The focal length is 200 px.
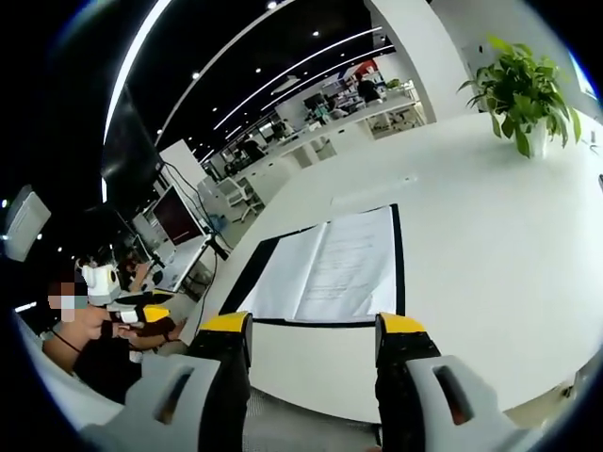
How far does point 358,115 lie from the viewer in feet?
8.127

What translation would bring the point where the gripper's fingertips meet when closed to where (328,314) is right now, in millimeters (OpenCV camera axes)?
(28, 84, 194)

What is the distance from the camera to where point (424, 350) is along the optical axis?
62mm

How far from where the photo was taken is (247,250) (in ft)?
2.398

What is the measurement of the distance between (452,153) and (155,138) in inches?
184.17

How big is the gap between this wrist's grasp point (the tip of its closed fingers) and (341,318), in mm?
201

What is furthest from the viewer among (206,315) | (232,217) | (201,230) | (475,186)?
(232,217)

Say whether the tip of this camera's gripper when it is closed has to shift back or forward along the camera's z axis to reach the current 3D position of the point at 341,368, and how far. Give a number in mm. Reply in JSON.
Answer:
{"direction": "forward", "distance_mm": 112}

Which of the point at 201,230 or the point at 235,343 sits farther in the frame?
the point at 201,230

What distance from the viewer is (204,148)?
4722 millimetres

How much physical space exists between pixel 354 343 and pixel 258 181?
9.843 feet

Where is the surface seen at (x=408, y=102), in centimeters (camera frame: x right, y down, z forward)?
(119.7, -155.7, 182.6)

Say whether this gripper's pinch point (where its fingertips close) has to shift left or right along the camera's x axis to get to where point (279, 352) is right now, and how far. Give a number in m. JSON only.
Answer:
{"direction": "left", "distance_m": 0.060}

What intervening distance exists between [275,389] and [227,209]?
373.8cm

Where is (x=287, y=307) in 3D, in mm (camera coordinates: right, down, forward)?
(-45, 159, 387)

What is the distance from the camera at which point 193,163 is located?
405.2 cm

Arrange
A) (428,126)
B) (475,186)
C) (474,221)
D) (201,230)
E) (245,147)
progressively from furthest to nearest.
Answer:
(245,147) → (428,126) → (201,230) → (475,186) → (474,221)

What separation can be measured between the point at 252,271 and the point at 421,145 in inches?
31.79

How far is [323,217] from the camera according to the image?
0.625 meters

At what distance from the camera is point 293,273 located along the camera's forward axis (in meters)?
0.467

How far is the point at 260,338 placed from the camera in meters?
0.360

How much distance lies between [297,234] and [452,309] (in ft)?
1.573

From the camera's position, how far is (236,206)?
3.484 meters

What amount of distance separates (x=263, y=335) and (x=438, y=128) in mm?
1089

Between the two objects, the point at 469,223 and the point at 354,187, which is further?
the point at 354,187

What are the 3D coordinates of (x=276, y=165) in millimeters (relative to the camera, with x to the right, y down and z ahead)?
(-480, -941, 2741)

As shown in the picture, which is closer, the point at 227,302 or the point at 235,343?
the point at 235,343
